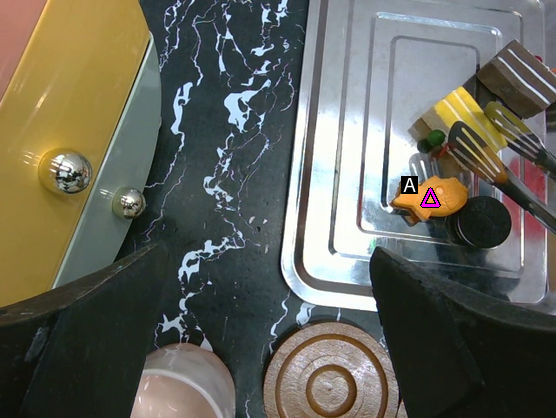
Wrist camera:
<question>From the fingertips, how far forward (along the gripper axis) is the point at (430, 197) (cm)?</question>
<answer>Around 11.7 cm.</answer>
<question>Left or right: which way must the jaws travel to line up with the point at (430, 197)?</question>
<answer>Right.</answer>
